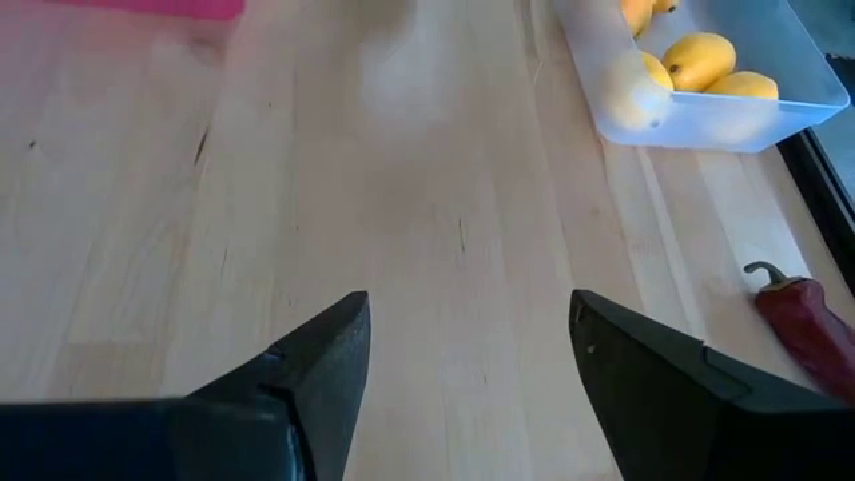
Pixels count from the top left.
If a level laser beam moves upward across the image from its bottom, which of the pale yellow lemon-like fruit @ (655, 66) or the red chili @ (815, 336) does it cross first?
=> The red chili.
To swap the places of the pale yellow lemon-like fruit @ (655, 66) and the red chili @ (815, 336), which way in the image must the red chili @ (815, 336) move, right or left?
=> Left.
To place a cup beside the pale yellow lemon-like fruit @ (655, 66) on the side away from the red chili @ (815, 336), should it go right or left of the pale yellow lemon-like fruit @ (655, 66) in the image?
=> Left.
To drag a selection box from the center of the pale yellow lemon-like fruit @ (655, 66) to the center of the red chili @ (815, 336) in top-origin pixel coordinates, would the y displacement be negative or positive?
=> Positive.
